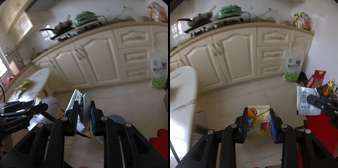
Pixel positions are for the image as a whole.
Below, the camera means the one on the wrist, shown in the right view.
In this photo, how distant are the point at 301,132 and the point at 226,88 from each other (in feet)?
3.628

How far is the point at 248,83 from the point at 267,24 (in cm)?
79.3

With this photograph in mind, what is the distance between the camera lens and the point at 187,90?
8.31 inches

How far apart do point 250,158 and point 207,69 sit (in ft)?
3.253

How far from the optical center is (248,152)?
1.820 feet

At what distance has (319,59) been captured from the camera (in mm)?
797

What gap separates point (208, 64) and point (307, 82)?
3.953 feet

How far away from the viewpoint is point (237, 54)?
2.582 feet

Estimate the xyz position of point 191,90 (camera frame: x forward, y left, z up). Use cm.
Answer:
(20.9, 20.4, -1.5)

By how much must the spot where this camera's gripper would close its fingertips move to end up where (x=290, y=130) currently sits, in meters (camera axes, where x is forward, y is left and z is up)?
(-0.064, -0.029, 0.003)

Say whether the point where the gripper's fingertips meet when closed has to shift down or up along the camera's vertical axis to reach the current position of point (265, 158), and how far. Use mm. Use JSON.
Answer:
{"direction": "down", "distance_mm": 621}

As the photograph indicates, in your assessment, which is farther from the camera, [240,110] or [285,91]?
[285,91]

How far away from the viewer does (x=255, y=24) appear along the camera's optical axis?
1.969 ft

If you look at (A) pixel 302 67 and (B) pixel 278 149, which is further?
(A) pixel 302 67

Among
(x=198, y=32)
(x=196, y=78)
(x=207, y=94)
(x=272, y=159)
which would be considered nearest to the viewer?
(x=196, y=78)

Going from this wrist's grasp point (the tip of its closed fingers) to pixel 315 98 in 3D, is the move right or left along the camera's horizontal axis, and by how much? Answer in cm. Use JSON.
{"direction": "right", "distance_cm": 9.5}

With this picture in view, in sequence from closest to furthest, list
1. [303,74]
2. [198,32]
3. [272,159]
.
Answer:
[272,159]
[198,32]
[303,74]

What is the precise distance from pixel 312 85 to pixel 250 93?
2.656 ft

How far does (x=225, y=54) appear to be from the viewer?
74.6 cm

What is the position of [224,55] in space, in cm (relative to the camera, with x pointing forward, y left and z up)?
(74.3, 29.2, 29.1)

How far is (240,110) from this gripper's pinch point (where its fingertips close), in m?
0.793

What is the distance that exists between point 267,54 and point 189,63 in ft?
2.813

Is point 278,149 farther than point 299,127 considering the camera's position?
No

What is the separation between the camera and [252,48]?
78.3 cm

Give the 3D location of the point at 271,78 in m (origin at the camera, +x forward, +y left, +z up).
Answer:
(1.207, -0.261, 0.082)

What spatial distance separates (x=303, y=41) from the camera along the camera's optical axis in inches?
32.73

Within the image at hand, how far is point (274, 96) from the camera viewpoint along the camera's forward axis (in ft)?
3.252
